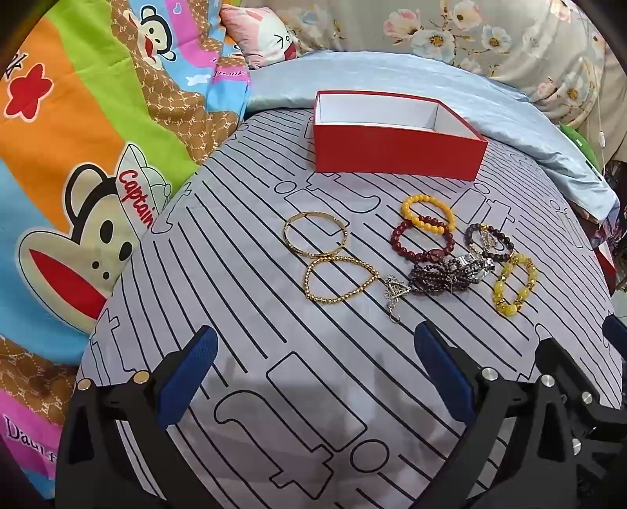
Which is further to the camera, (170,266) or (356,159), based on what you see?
(356,159)

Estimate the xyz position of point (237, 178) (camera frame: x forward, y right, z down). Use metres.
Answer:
(0.292, -0.099, -0.099)

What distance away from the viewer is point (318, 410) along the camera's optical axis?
135mm

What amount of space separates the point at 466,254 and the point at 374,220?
0.321 ft

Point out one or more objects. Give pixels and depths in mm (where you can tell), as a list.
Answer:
- gold bangle [316, 234]
- striped sheet [235, 313]: 183 mm
- yellow bracelet [514, 284]
- red box [396, 151]: 256 mm
- orange bracelet [428, 212]
- gold bead chain [339, 280]

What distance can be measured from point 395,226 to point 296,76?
573 millimetres

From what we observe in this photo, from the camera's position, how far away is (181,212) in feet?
0.854

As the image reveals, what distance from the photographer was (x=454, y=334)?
0.160 meters

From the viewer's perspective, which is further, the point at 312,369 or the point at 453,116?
the point at 453,116

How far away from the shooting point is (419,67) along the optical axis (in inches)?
28.42

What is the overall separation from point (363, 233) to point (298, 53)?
1.166 m

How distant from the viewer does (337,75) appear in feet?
1.754

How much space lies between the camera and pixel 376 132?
23.8cm

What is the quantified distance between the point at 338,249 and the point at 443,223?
0.121 metres

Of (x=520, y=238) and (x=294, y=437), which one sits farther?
(x=520, y=238)

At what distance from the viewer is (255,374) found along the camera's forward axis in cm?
15.3

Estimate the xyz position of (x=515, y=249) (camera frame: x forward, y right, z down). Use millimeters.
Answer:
(202, 228, -5)

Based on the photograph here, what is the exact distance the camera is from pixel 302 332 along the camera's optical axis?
17.2 cm
